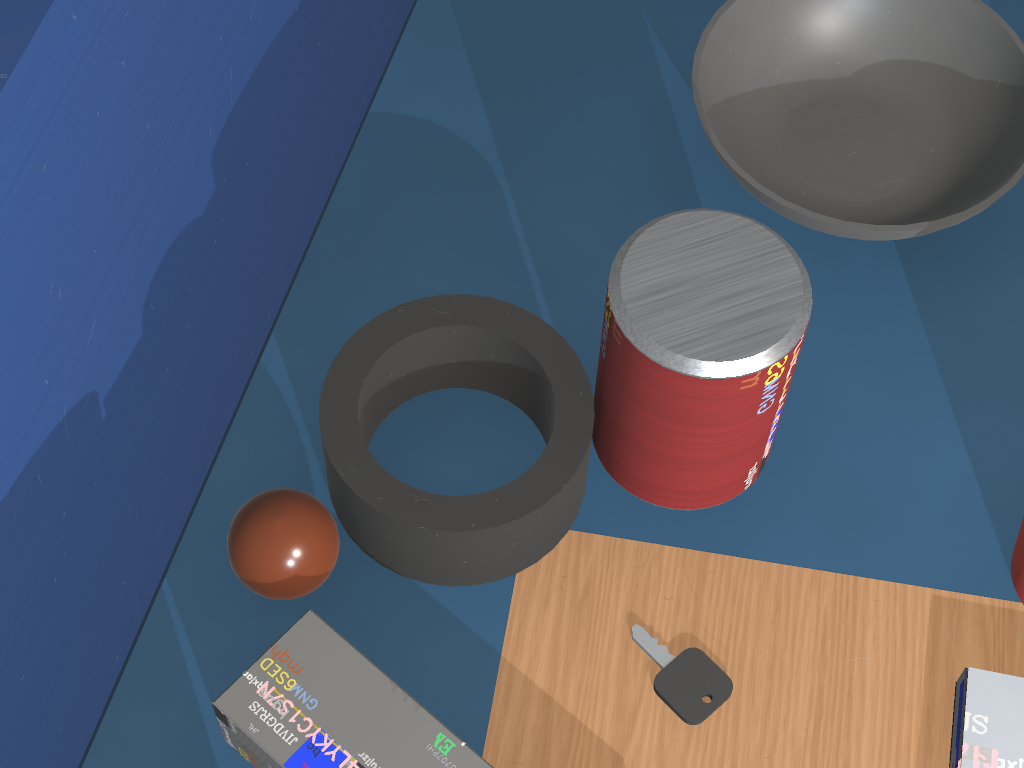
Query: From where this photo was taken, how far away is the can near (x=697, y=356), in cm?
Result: 62.6 cm
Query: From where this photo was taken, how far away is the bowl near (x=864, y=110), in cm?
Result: 82.3 cm
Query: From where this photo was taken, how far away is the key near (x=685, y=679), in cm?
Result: 67.7 cm
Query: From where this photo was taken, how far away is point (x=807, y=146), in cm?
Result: 81.1 cm
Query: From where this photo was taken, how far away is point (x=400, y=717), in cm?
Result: 62.9 cm
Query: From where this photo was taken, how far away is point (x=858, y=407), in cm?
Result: 74.5 cm
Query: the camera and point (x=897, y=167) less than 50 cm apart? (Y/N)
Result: N
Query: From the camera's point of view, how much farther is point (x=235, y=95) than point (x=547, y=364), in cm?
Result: 14.8 cm
